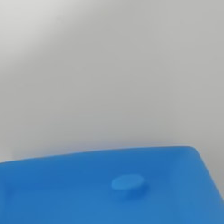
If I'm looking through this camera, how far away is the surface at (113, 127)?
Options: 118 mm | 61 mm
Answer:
118 mm
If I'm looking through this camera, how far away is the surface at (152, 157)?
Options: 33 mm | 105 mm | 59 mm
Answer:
105 mm
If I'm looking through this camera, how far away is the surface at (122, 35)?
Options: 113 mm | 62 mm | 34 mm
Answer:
113 mm
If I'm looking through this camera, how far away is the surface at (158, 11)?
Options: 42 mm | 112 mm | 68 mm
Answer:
112 mm
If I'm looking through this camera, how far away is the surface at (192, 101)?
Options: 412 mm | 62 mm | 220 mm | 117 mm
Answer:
117 mm
